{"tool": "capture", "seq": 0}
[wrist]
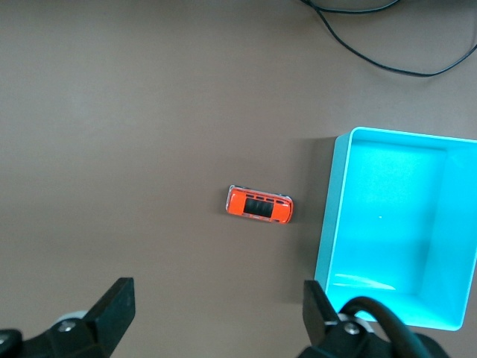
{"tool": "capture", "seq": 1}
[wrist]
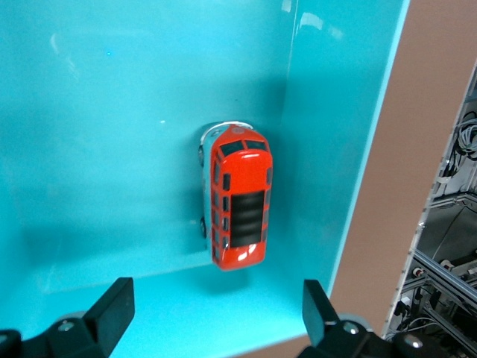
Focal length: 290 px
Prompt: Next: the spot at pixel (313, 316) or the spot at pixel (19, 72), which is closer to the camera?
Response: The spot at pixel (313, 316)

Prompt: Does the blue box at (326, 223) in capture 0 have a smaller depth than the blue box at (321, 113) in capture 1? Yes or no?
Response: No

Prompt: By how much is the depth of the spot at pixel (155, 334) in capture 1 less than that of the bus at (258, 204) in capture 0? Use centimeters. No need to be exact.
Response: 28 cm

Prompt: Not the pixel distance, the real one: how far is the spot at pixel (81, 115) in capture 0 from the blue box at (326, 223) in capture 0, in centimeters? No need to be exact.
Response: 51 cm

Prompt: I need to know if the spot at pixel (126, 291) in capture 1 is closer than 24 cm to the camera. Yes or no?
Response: Yes

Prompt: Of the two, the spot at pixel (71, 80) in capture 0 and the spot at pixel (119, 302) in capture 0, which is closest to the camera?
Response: The spot at pixel (119, 302) in capture 0

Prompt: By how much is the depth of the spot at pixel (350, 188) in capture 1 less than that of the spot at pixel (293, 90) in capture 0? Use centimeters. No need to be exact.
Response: 34 cm

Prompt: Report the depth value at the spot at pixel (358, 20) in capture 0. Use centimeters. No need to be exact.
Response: 53 cm

